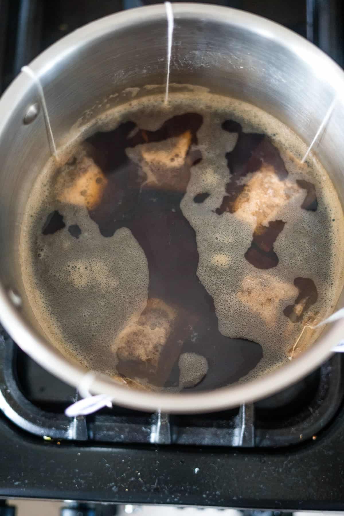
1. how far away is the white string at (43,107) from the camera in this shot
about 0.476 meters
